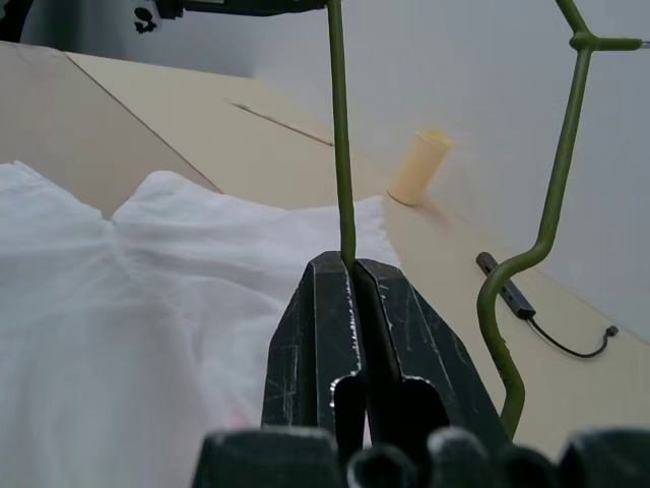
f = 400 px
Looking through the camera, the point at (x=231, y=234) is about 37.7 centimeters away.
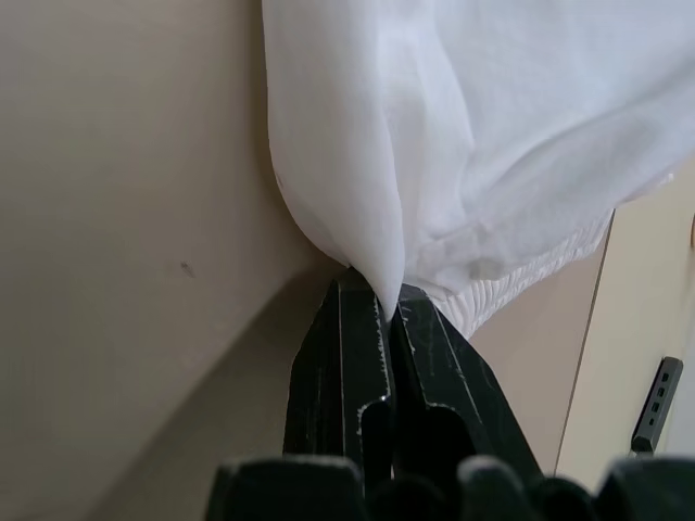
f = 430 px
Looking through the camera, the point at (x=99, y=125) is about 6.2 centimeters away.
